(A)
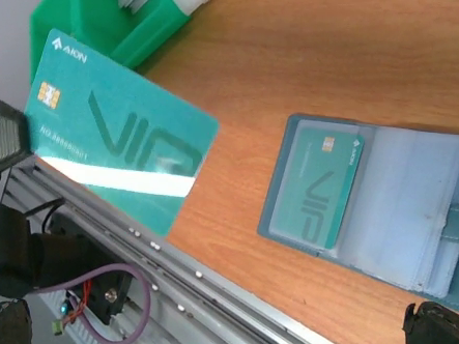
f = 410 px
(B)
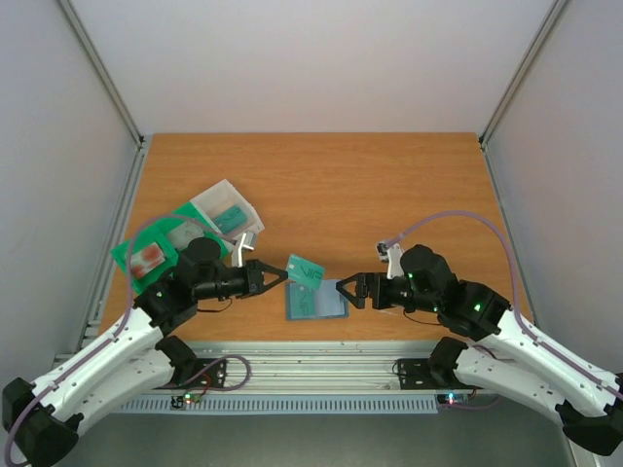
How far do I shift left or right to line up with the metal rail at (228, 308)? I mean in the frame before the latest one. 1.0 cm right
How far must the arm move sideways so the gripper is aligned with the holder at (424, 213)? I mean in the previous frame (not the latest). 12.2 cm right
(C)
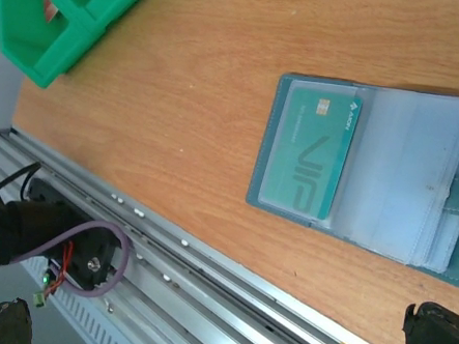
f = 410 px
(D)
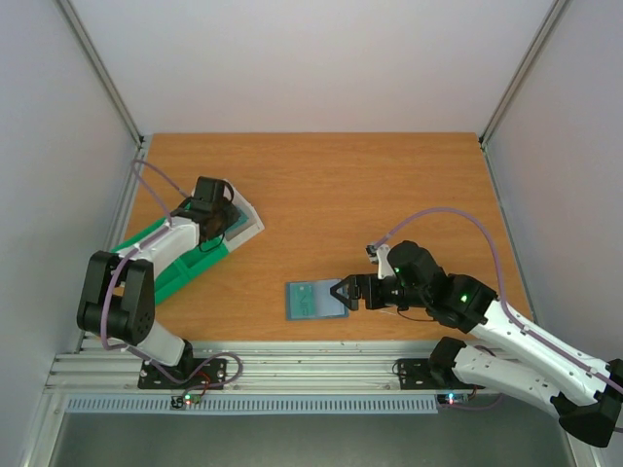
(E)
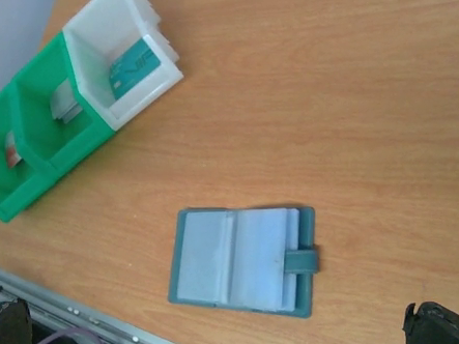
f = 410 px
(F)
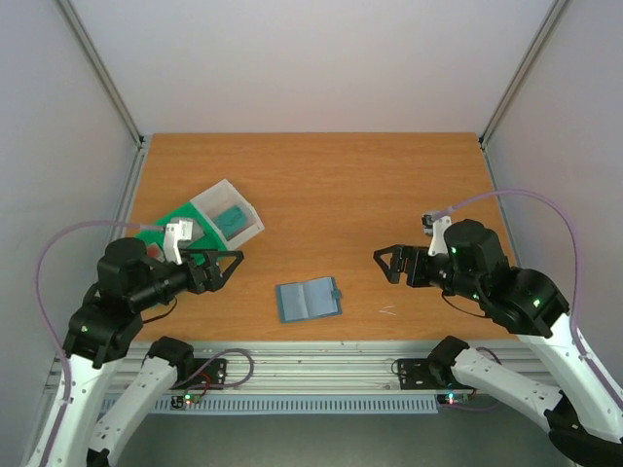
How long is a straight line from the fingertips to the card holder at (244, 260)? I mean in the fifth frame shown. approx. 32.0 cm
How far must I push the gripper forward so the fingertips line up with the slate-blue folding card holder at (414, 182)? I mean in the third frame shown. approx. 13.3 cm
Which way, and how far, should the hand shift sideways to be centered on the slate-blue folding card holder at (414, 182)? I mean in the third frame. 11.0 cm right
